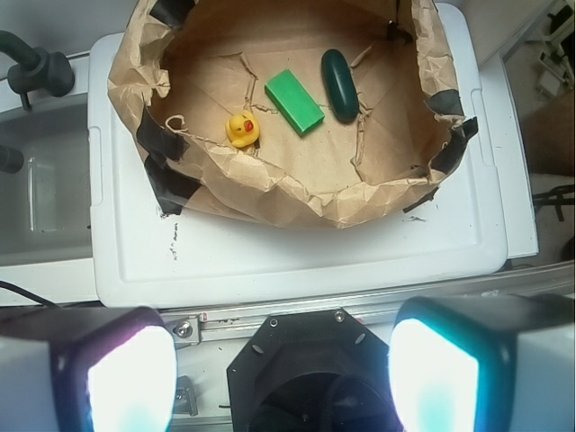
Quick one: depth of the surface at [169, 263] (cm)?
35.0 centimetres
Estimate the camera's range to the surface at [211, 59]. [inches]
13.0 inches
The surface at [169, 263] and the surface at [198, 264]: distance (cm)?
3.5 centimetres
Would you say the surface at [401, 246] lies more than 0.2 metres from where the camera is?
Yes
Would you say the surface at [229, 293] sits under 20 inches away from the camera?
Yes
